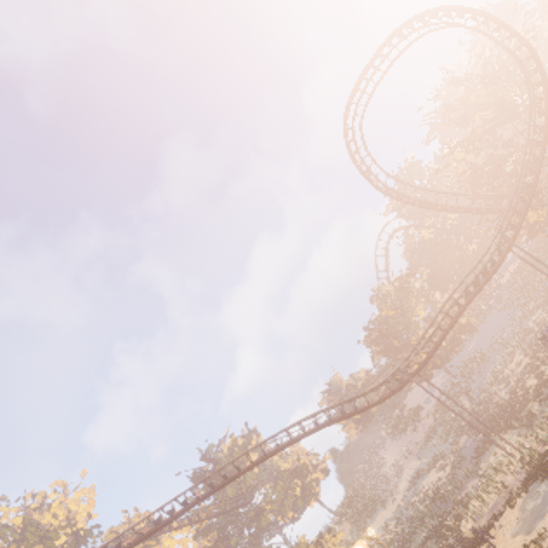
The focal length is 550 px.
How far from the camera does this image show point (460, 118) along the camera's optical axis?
1680 inches

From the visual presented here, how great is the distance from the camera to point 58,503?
198 ft

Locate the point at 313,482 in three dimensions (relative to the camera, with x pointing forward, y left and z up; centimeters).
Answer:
(5996, -459, -2345)

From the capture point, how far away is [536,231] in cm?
4526

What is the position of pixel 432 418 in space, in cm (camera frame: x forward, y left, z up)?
(6643, -2030, -1849)

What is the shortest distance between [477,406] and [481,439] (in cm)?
1108

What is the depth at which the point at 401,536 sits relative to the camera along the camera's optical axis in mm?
46362

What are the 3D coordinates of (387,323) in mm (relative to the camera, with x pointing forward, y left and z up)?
(52869, -11346, -4958)

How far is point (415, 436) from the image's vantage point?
67.9m

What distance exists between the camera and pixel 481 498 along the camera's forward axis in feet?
101

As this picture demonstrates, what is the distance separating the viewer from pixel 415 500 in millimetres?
50259

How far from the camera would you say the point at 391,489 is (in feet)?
199

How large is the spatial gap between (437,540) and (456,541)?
5.50m

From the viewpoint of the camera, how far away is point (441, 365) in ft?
168
